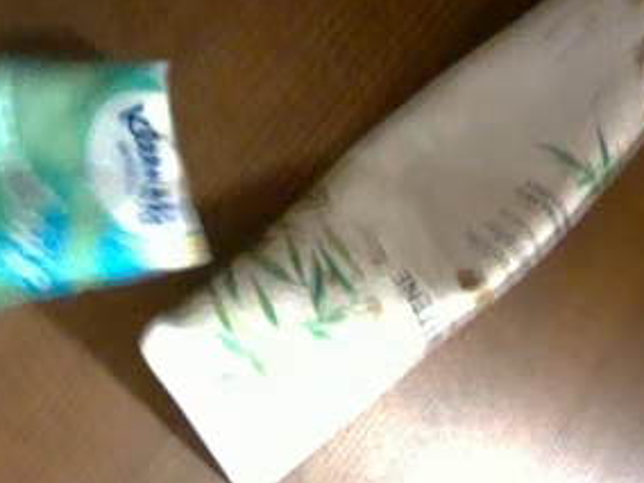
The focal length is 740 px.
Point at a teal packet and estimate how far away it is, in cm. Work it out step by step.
Location: (17, 155)
Edges: (7, 60), (43, 297)
Size in pixels = √((43 − 7)² + (297 − 60)²) = 240 px
Actual size ≈ 5.6 cm
Distance = focal length × actual size ÷ size in pixels = 740 × 5.6 ÷ 240 = 17.3 cm
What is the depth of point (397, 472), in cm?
25.5
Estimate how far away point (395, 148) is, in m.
0.228
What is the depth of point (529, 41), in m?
0.233
